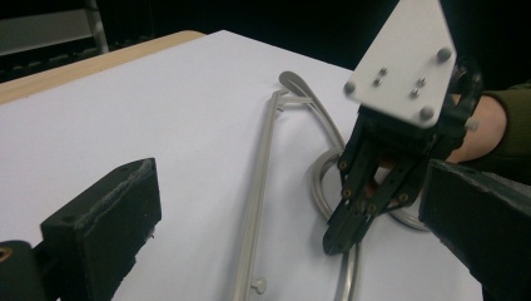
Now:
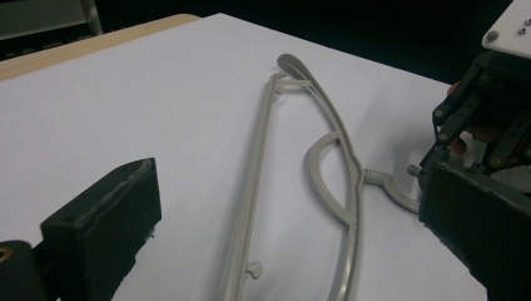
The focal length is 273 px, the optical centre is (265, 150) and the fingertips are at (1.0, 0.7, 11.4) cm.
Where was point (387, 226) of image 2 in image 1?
[386, 241]
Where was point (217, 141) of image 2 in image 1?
[220, 157]
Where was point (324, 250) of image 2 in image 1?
[326, 266]
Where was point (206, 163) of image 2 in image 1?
[209, 179]
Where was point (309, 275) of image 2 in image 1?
[311, 290]
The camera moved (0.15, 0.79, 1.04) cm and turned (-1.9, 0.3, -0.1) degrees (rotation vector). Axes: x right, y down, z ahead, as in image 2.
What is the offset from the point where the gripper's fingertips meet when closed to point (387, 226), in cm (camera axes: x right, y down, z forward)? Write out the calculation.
Same point in image 1: (386, 241)
Lens distortion: small
With the camera's turn undone = (386, 241) rotated by (1.9, -0.3, 0.1) degrees = (383, 231)
Shift in y = 231 − 226 = 5 px, too small to triangulate
Depth by eye ≈ 23.0 cm
Right of the camera = (x − centre x) × depth / focal length = (387 − 265) × 23.0 / 273 = 10.3 cm
Down from the camera = (y − centre y) × depth / focal length = (226 − 150) × 23.0 / 273 = 6.4 cm
From the fingertips = (right, down, depth) − fingertips = (10.3, 6.4, 23.0) − (1.0, 0.7, 11.4) = (9.3, 5.7, 11.6) cm
Between the fingers? no
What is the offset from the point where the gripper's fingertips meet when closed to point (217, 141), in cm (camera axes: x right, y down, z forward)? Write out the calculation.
Same point in image 1: (220, 157)
Lens distortion: small
With the camera's turn undone = (220, 157) rotated by (1.9, -0.3, 0.1) degrees = (219, 148)
Shift in y = 148 − 141 = 7 px, too small to triangulate
Depth by eye ≈ 28.1 cm
Right of the camera = (x − centre x) × depth / focal length = (217 − 265) × 28.1 / 273 = -4.9 cm
Down from the camera = (y − centre y) × depth / focal length = (141 − 150) × 28.1 / 273 = -0.9 cm
From the fingertips = (right, down, depth) − fingertips = (-4.9, -0.9, 28.1) − (1.0, 0.7, 11.4) = (-5.9, -1.6, 16.7) cm
Between the fingers? no
